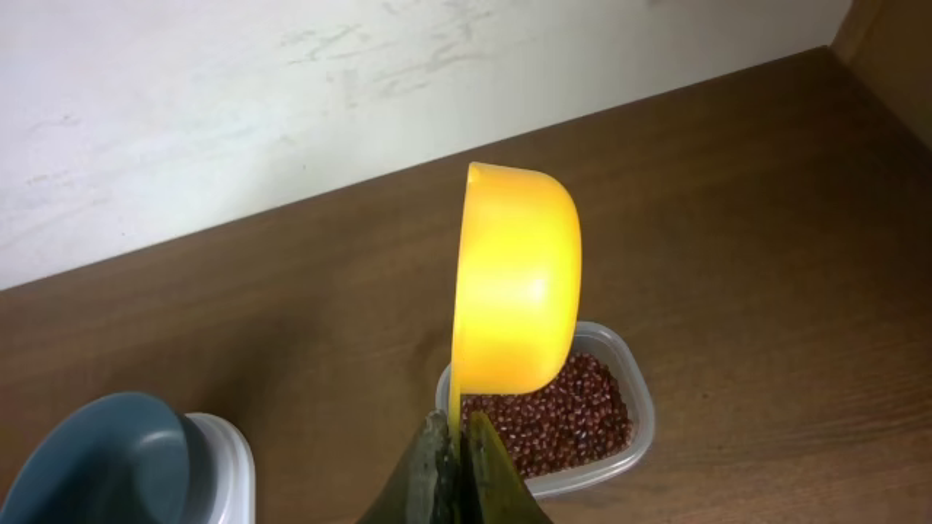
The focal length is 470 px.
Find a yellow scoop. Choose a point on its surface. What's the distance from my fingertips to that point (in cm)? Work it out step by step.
Where the fingertips would meet: at (460, 434), depth ≈ 9.5 cm
Yellow scoop: at (519, 239), depth ≈ 9.9 cm
Ahead = object depth − fingertip depth = 9.9 − 9.5 = 0.4 cm
Right of the fingertips ≈ 1.2 cm
Down from the fingertips ≈ -3.9 cm
Distance = √(ahead² + right² + down²) = √(0.4² + 1.2² + (-3.9)²) = 4.1 cm
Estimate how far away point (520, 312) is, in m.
0.098
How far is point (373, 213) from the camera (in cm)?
58.7
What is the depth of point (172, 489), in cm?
42.4
